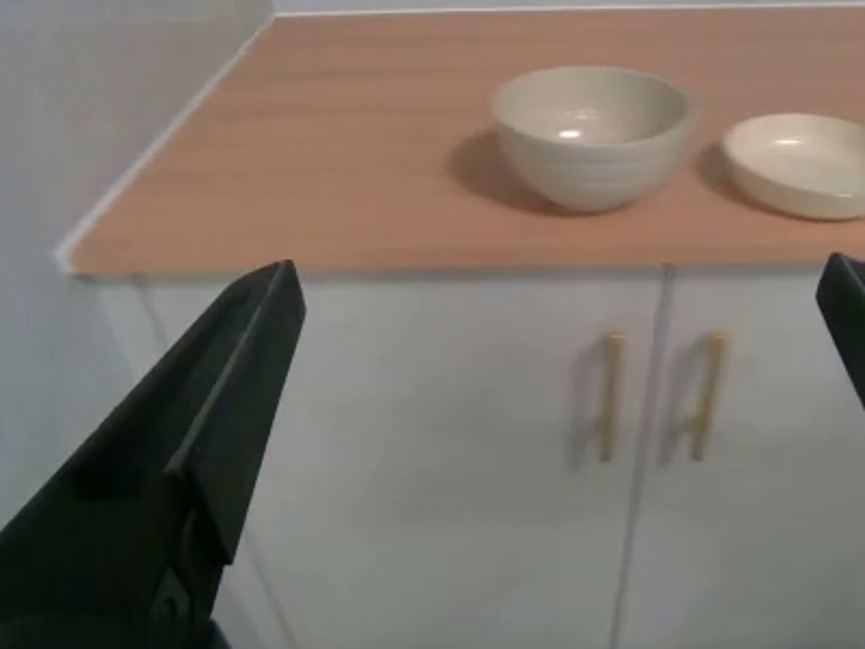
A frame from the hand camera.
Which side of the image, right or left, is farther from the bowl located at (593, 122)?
Left
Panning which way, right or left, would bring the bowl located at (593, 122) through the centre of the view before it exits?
Right
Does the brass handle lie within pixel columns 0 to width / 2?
No
